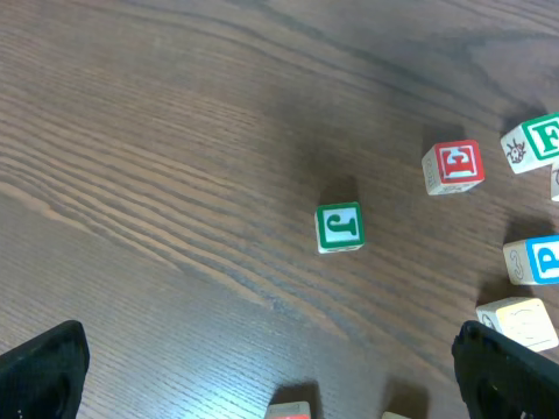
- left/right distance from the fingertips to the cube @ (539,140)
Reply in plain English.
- It's 18.9 centimetres to the right.
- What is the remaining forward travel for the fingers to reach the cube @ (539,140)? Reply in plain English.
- Estimated 18.4 centimetres.
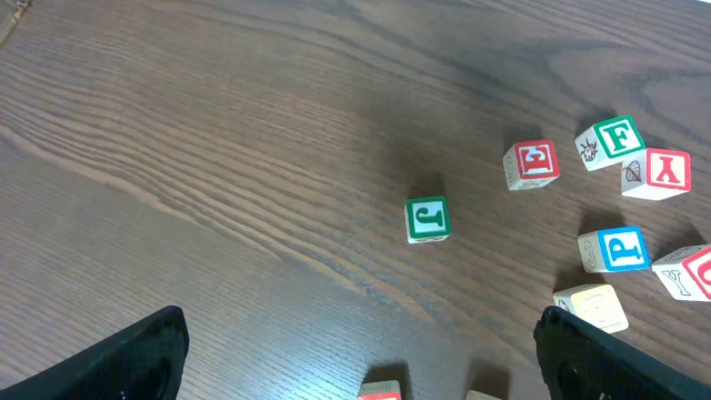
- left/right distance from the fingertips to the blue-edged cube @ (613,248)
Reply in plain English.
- It's 18.1 centimetres to the right.
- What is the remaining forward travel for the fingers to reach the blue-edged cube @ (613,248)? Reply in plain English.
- Estimated 14.2 centimetres.
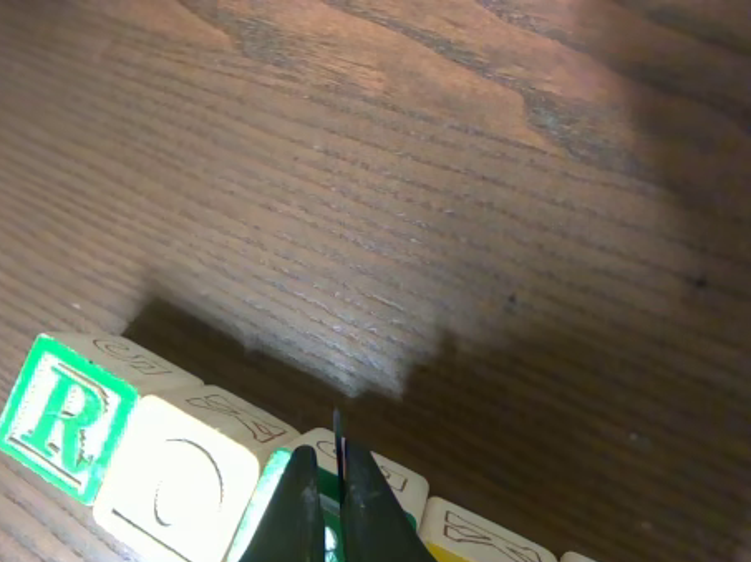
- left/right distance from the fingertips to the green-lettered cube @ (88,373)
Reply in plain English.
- It's 5.0 centimetres to the left.
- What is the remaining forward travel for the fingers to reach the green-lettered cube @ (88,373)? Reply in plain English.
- Estimated 2.6 centimetres.
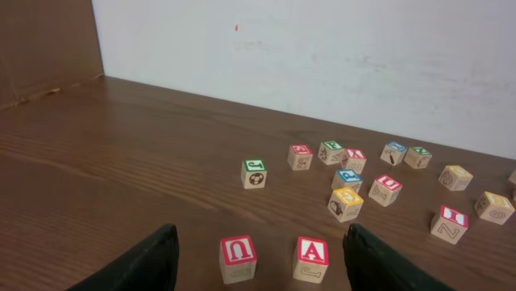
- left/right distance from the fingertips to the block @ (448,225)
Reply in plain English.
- It's 23.8 centimetres to the right.
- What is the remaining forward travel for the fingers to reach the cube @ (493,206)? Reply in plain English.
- Estimated 22.3 centimetres.
